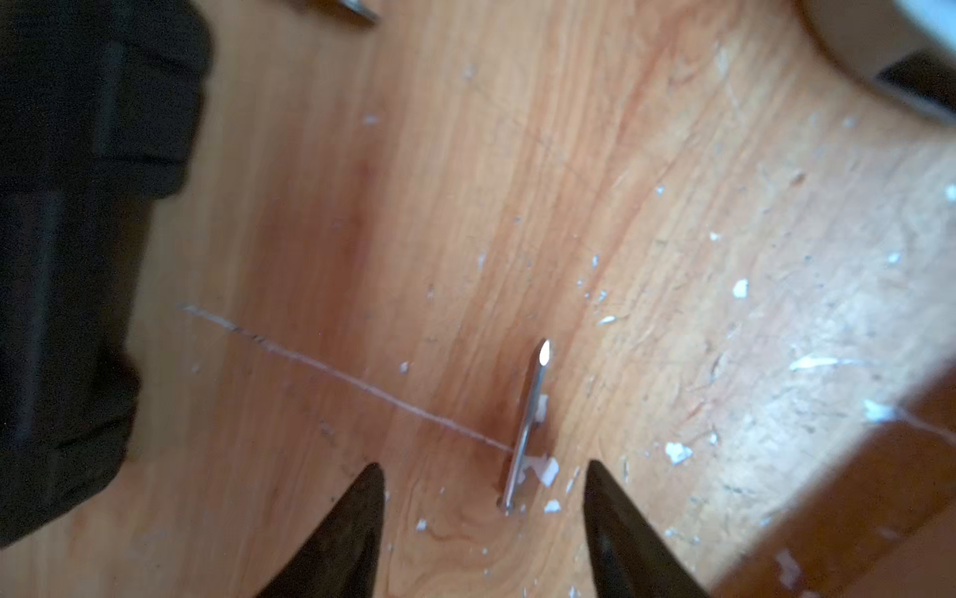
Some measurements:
How much farther forward along the gripper's pointing direction is the nail at (528, 425) than the fingertips? -> 2.2 centimeters.
Is the gripper to the left of the nail at (528, 425) in the image? Write 1 for yes and 0 for no. -> 1
